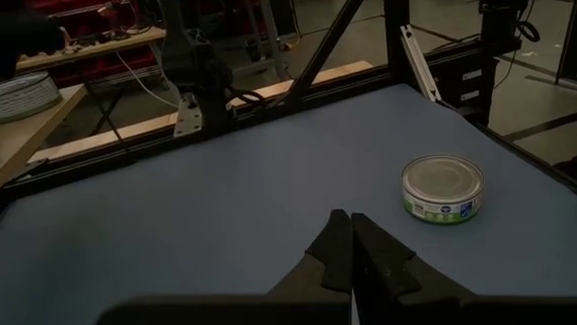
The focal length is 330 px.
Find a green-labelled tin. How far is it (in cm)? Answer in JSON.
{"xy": [441, 178], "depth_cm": 35.1}
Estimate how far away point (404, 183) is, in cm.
35.4
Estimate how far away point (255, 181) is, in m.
0.46
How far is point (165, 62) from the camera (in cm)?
52.2
